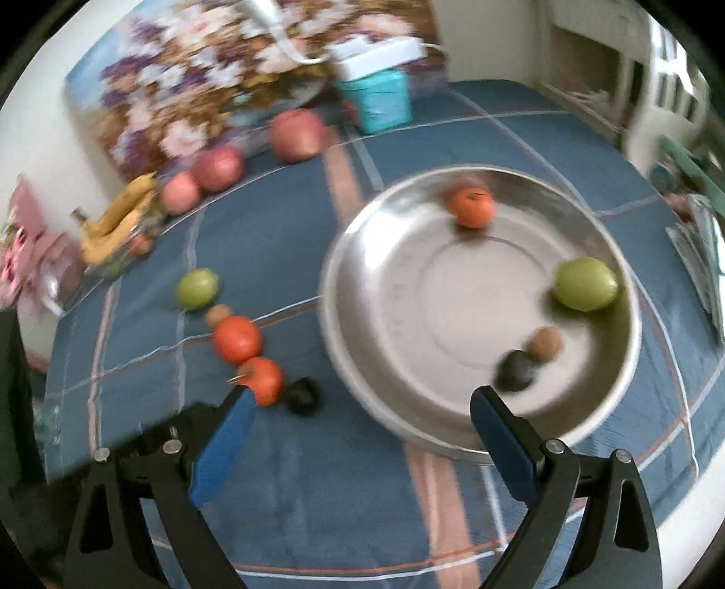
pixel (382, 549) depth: 13 cm
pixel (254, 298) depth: 24 cm
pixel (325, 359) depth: 20 cm
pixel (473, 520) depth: 12 cm
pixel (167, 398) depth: 21 cm
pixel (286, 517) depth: 15 cm
